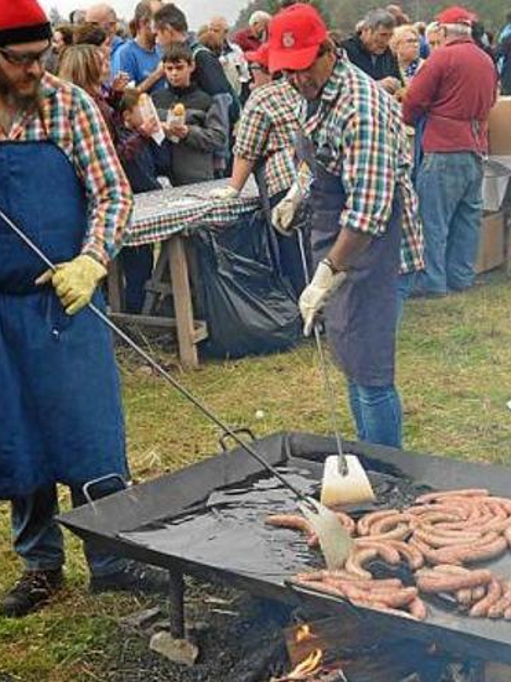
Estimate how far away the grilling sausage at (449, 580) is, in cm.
313.5
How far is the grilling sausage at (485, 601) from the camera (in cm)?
303.3
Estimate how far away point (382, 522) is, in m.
3.59
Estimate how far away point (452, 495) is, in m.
3.74
